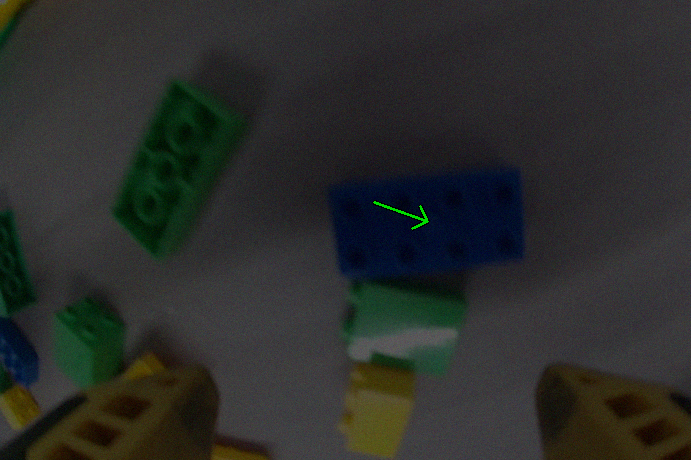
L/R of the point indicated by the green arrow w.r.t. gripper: Right.
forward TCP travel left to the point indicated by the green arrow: 4.9cm.
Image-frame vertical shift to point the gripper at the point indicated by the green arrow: Up.
